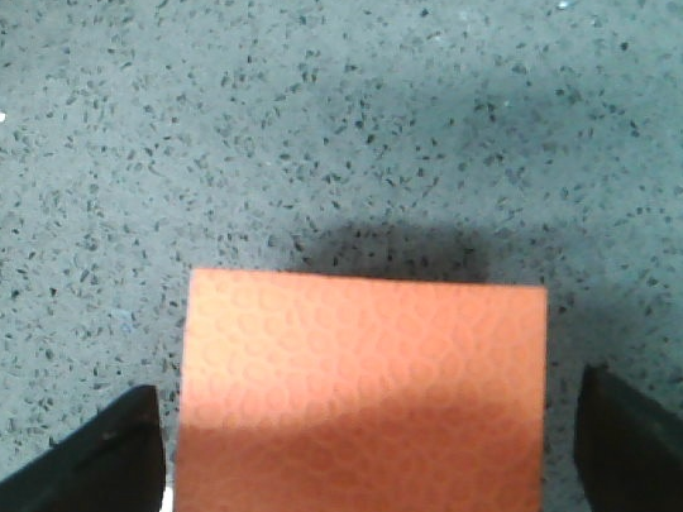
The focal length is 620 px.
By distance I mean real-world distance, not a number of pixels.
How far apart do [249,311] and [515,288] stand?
44 millimetres

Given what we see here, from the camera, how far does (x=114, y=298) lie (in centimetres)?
16.9

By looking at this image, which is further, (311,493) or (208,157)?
(208,157)

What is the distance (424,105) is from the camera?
0.17 metres

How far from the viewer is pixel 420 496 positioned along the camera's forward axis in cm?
9.7

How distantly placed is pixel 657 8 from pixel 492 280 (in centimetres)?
8.7

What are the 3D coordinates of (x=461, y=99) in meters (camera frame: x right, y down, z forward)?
(0.033, -0.043, 0.169)

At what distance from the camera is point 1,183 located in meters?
0.18

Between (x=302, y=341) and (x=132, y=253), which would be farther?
(x=132, y=253)

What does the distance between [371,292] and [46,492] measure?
5.3 centimetres

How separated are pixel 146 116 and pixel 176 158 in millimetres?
15

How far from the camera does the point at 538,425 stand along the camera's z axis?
0.320 feet

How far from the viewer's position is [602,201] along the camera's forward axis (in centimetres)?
16.3

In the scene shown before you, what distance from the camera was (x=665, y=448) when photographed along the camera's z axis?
84mm

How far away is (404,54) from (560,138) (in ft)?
0.16

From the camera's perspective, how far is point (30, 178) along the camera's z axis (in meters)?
0.18

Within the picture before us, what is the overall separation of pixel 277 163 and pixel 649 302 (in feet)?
0.34

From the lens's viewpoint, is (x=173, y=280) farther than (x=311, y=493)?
Yes

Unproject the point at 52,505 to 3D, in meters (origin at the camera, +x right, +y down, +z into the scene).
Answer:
(-0.036, 0.031, 0.079)

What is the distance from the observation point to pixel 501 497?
9.6 cm

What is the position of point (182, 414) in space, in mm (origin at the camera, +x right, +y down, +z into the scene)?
(-26, 26, 102)
